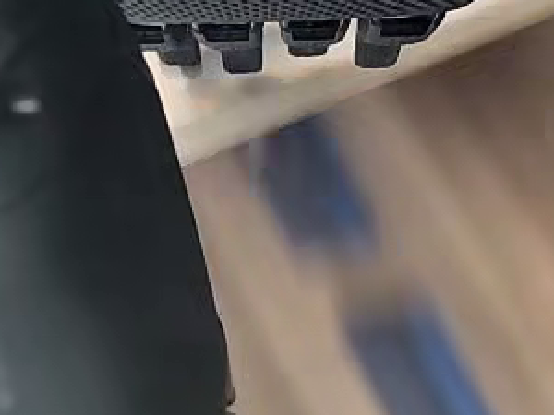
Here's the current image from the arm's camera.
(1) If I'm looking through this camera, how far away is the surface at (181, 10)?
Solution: About 71 mm
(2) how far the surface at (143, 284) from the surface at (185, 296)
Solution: About 7 mm
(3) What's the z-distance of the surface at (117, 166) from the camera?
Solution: About 53 mm
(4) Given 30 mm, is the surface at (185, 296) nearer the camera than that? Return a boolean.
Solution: False
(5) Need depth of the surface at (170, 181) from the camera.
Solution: About 60 mm
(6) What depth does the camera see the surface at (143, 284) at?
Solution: About 56 mm
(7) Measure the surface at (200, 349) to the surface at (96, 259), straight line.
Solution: About 19 mm
